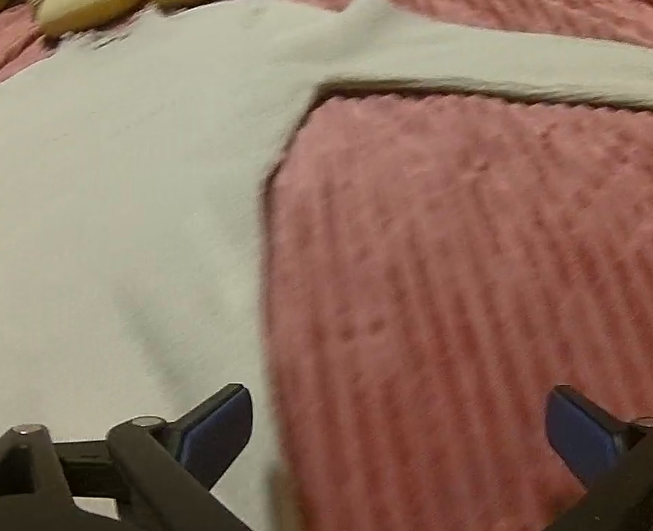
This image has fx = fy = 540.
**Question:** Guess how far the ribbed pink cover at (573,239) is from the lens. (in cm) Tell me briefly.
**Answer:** Roughly 23.7 centimetres from the viewpoint.

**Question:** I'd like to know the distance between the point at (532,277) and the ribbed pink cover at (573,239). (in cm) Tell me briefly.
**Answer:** Looks like 3.1 centimetres.

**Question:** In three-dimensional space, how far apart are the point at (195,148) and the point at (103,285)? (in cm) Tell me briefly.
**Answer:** They're about 11.2 centimetres apart.

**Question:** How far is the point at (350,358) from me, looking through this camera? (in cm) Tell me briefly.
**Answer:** 22.0 centimetres or so.

